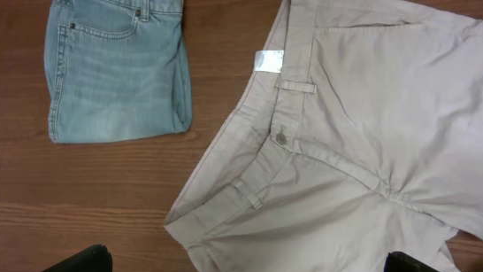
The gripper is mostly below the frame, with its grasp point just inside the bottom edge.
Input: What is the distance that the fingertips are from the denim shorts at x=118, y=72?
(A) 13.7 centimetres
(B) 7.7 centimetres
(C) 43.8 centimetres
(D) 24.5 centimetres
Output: (C)
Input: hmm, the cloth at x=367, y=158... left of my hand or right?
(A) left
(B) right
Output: (B)
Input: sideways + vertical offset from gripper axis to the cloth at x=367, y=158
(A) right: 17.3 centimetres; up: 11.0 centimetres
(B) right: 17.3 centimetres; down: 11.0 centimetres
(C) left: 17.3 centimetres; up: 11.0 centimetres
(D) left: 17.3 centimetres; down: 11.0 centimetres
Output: (B)
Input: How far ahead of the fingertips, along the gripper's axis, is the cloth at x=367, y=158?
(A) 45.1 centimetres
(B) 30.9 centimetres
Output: (B)
